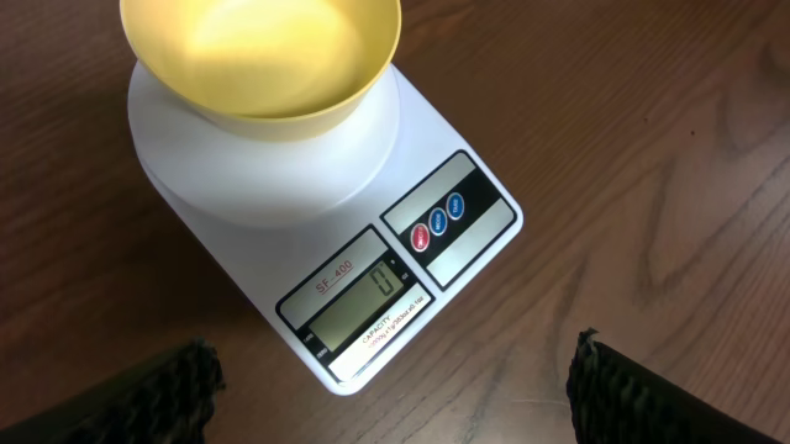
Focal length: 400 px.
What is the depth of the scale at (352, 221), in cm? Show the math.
Real size ≈ 14.9 cm
Edge pixels: (214, 257), (410, 85)
Apparent size = √((410 - 214)² + (257 - 85)²) = 261 px
Depth = focal length · real size / apparent size = 400 · 14.9 / 261 = 22.8 cm
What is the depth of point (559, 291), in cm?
24.9
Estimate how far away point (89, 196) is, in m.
0.221
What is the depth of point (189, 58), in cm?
20.1
